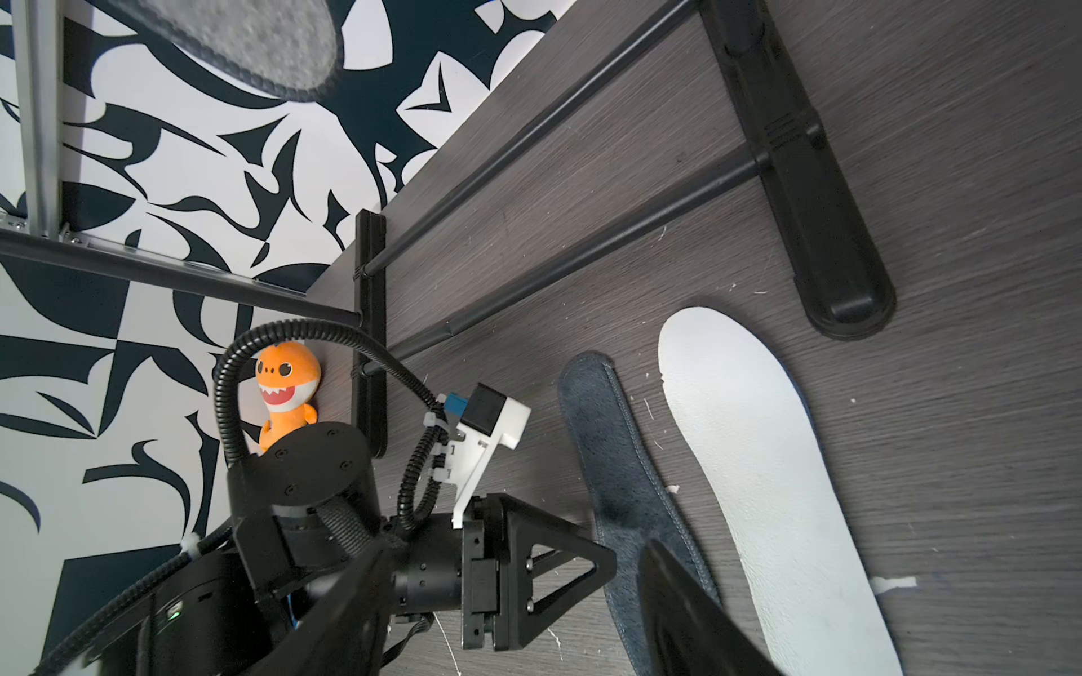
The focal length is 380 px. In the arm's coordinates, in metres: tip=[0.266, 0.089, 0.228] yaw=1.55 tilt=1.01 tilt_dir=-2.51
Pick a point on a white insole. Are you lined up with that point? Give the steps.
White insole: pixel (730, 392)
Where the gripper would land if lowered straight down: (751, 497)
Gap right in the image ≈ -0.003 m
Gap up in the image ≈ 0.061 m
Image right, in the arm's axes = (cos(yaw), sin(yaw)) = (cos(1.55), sin(1.55)) = (0.021, 1.000)
Image up, in the arm's axes = (-sin(yaw), cos(yaw)) = (-1.000, 0.021)
Move = gap right × image right + gap up × image up = -0.003 × (0.021, 1.000) + 0.061 × (-1.000, 0.021) = (-0.061, -0.002) m
New position = tip + move = (0.266, 0.089) + (-0.061, -0.002) = (0.205, 0.087) m
Length of the move = √((-0.061)² + (-0.002)²) = 0.061 m
Lined up (within 0.02 m)? 0.061 ≥ 0.02, so no
